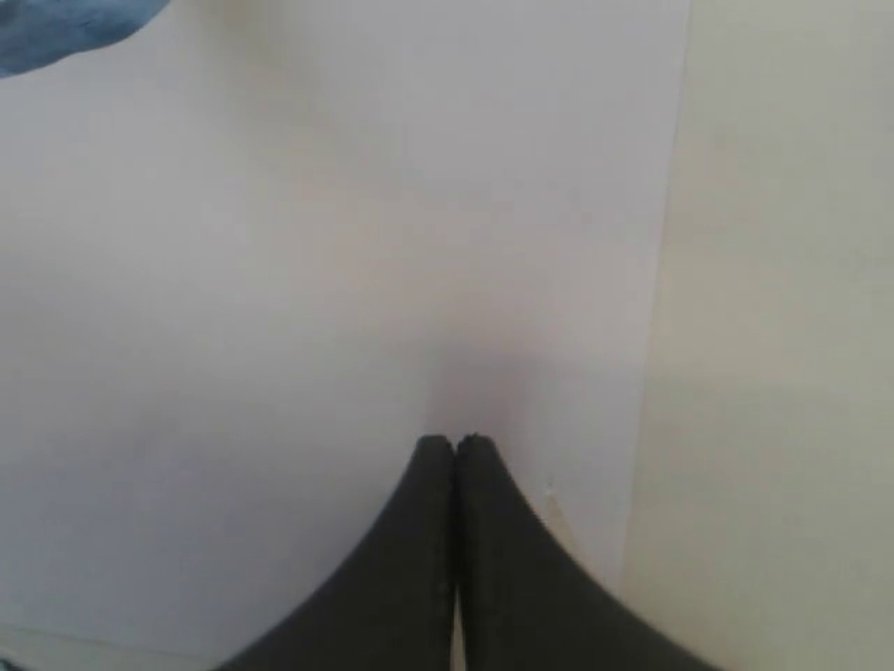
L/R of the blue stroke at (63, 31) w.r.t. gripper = left
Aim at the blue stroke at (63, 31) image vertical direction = up
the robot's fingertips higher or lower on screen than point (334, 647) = higher
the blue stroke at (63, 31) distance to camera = 154 mm
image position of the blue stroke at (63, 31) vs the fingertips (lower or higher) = higher
